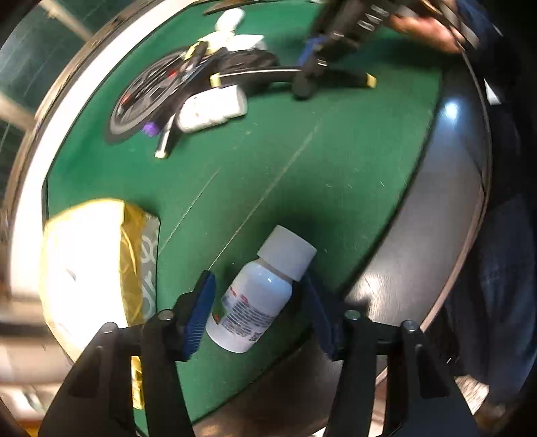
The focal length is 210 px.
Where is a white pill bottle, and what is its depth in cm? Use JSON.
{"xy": [258, 299], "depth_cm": 10.2}
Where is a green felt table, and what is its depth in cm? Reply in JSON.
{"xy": [302, 161], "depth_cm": 15.0}
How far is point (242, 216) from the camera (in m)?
0.155
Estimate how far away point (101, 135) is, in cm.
27.8
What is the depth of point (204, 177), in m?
0.174
